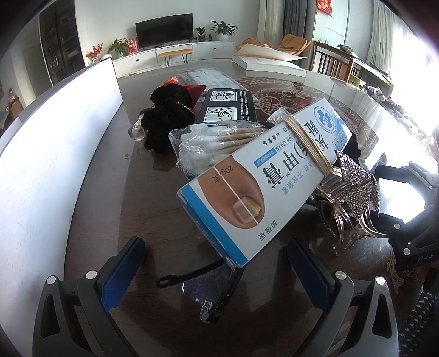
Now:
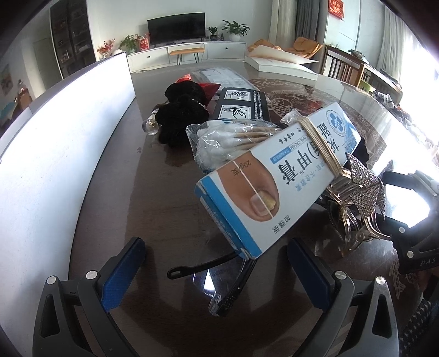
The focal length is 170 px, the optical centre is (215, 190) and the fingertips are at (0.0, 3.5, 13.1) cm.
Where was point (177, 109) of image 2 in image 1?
[162, 113]
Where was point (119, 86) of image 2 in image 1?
[106, 92]
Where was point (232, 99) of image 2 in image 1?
[218, 100]
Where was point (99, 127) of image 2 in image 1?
[86, 135]
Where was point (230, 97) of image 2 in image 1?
[215, 98]
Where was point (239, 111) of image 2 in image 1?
[225, 112]
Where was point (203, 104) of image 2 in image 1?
[189, 107]
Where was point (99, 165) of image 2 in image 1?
[88, 174]
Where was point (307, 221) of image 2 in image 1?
[300, 221]
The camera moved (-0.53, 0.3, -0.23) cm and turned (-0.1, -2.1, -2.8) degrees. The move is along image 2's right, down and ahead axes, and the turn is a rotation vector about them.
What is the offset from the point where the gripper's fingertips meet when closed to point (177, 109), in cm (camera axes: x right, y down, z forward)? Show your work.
Match in image 1: (162, 113)
Lens distortion: too large to triangulate
Depth ≈ 15.8 cm
Right of the camera ≈ -3.9 cm
Down from the camera ≈ -8.4 cm
From the fingertips = (right, down, depth) - fingertips = (-3.9, -8.4, 15.8) - (0.0, 3.5, 13.1) = (-3.9, -11.9, 2.7) cm
Between the fingers? no
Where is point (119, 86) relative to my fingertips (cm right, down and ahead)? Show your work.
Match in image 1: (106, 92)
Lens distortion: too large to triangulate
Depth ≈ 19.8 cm
Right of the camera ≈ -15.1 cm
Down from the camera ≈ -16.5 cm
From the fingertips = (right, down, depth) - fingertips = (-15.1, -16.5, 19.8) - (0.0, 3.5, 13.1) = (-15.1, -20.0, 6.7) cm
Between the fingers? no
